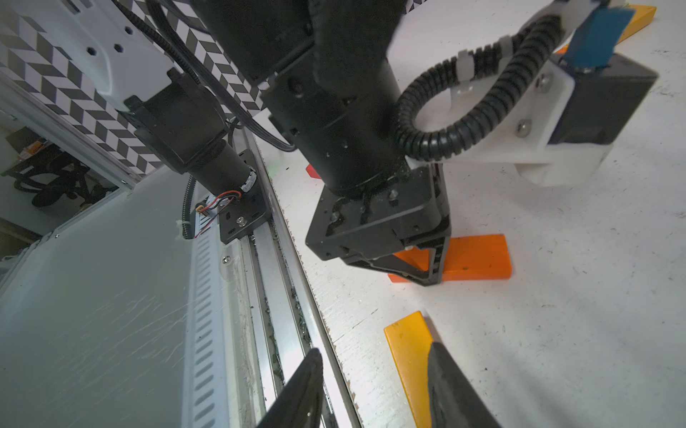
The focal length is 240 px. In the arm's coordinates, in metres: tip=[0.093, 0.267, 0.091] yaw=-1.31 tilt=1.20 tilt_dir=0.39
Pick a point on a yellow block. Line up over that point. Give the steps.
Yellow block: at (408, 336)
Going straight down, the gripper lands at: (400, 388)
Gap right in the picture ≈ 0.009 m
Gap up in the picture ≈ 0.026 m
Picture right, in the arm's axes = (cos(yaw), sin(yaw)) = (cos(-1.31), sin(-1.31)) = (0.258, -0.966)
Picture up, in the arm's axes = (-sin(yaw), cos(yaw)) = (0.966, 0.258)
Move = gap right * picture right + gap up * picture up = 0.009 * (0.258, -0.966) + 0.026 * (0.966, 0.258) = (0.027, -0.002) m
Goal = tip + move = (0.093, 0.267) + (0.027, -0.002) = (0.120, 0.265) m
Distance to move = sqrt(0.027^2 + (-0.002)^2) = 0.027 m
Lined up before moving (within 0.02 m)? 0.027 >= 0.02, so no
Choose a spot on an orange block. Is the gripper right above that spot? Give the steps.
Orange block: at (477, 257)
Going straight down, the gripper lands at: (400, 388)
Gap right in the picture ≈ 0.063 m
Gap up in the picture ≈ 0.070 m
Picture right, in the arm's axes = (cos(yaw), sin(yaw)) = (cos(-1.31), sin(-1.31)) = (0.258, -0.966)
Picture up, in the arm's axes = (-sin(yaw), cos(yaw)) = (0.966, 0.258)
Move = gap right * picture right + gap up * picture up = 0.063 * (0.258, -0.966) + 0.070 * (0.966, 0.258) = (0.084, -0.043) m
Goal = tip + move = (0.093, 0.267) + (0.084, -0.043) = (0.177, 0.224) m
Distance to move = sqrt(0.084^2 + (-0.043)^2) = 0.094 m
Lined up (within 0.02 m)? 0.094 >= 0.02, so no
